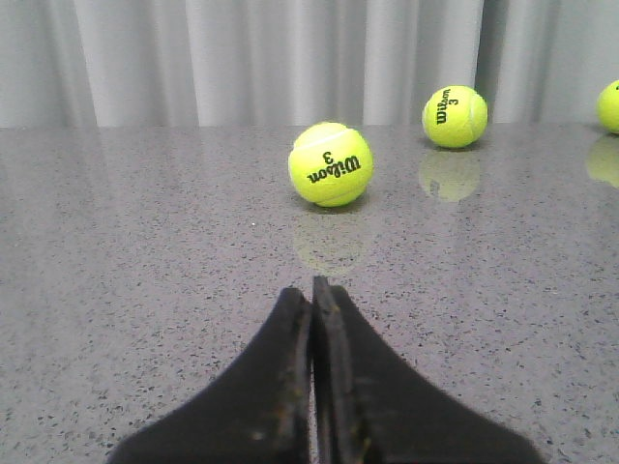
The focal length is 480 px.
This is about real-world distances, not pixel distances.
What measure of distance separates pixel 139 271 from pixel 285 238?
0.323ft

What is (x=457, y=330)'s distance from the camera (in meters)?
0.239

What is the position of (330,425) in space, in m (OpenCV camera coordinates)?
(0.004, 0.039, 0.089)

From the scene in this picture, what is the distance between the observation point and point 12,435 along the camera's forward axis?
0.612ft

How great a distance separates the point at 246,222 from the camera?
1.191ft

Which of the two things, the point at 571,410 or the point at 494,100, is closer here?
the point at 571,410

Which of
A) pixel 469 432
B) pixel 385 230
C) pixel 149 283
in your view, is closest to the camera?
pixel 469 432

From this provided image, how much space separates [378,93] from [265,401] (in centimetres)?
60.2

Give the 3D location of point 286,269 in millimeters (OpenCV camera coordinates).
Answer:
(-15, 35, 298)

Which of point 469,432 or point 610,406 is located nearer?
point 469,432

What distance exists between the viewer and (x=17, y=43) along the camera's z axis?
24.63 inches

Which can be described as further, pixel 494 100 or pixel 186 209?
pixel 494 100

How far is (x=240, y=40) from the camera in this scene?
0.624 m

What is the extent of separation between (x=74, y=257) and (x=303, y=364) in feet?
0.942

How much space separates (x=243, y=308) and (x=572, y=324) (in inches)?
6.66

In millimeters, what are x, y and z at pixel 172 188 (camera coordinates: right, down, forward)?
(-126, -23, 439)

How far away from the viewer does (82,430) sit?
0.616 feet

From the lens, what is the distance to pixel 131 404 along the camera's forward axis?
20.0 centimetres

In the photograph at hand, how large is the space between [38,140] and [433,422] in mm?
669

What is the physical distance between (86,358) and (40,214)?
21.0cm

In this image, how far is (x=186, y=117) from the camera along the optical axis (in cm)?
66.8

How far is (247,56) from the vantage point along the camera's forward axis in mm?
636

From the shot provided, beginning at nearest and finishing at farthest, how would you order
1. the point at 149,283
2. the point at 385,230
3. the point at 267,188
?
the point at 149,283
the point at 385,230
the point at 267,188
